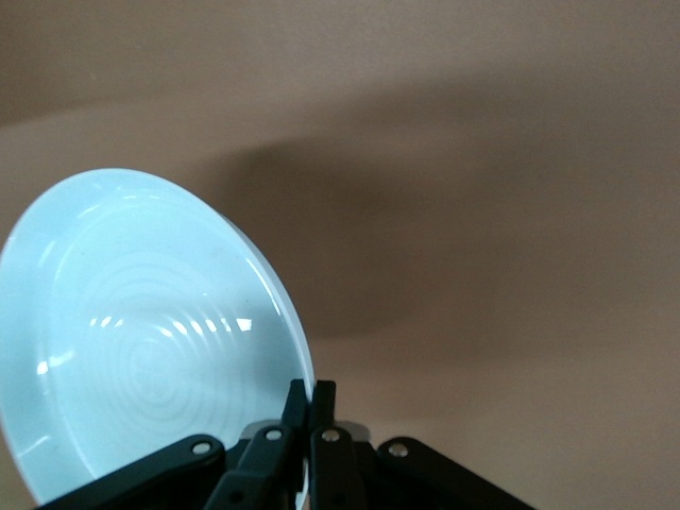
What is the depth separation between point x=585, y=28 and point x=636, y=234, the farther of the two? Around 2.2 inches
Which object lies further away from the lens, point x=402, y=113 or point x=48, y=262? Point x=402, y=113
depth of point x=10, y=154 Around 14.4 inches
How far away from the viewer does point x=479, y=254 sit? Around 14.1 inches
